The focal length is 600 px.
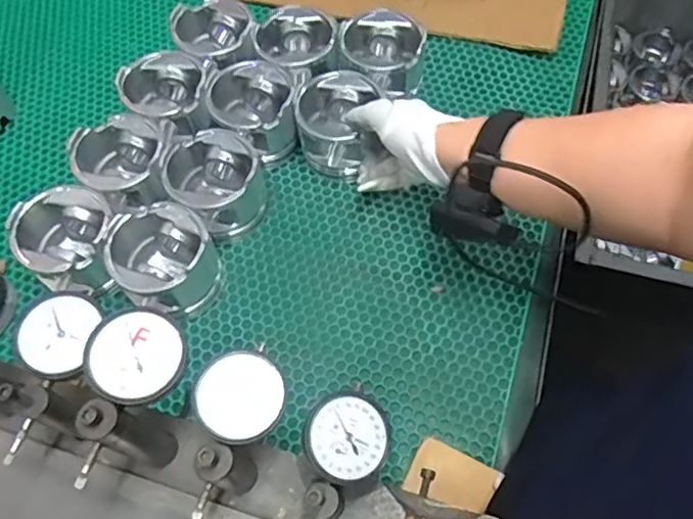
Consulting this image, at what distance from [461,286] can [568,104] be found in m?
0.307

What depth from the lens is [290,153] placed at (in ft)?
2.308

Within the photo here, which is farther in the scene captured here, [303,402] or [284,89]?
[284,89]

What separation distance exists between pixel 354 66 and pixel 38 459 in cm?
49.8

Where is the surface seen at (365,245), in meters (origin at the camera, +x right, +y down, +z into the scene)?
(0.020, -0.015, 0.637)

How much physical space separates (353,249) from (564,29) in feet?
1.546

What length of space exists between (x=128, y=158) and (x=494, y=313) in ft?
1.399

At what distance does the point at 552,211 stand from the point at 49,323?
35.7cm

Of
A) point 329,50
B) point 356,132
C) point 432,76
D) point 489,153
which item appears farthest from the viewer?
point 432,76

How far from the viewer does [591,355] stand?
545 millimetres

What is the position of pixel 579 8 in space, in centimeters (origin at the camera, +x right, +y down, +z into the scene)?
(33.2, -35.8, 85.3)

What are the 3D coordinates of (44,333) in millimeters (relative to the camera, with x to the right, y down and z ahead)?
(-190, 47, 376)

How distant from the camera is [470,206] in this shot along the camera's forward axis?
0.496 meters

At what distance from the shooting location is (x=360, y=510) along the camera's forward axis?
39.3cm

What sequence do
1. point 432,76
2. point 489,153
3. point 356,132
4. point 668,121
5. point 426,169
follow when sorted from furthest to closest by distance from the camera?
point 432,76, point 356,132, point 426,169, point 489,153, point 668,121

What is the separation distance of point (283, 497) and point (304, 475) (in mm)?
19

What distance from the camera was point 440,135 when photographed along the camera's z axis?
0.515 metres

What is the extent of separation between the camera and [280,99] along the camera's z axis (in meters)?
0.675

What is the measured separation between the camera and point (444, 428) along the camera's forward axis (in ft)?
1.775

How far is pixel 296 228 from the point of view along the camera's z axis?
65.3cm

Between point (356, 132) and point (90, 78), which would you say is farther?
point (90, 78)

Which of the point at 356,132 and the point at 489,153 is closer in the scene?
the point at 489,153

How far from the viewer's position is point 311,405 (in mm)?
556
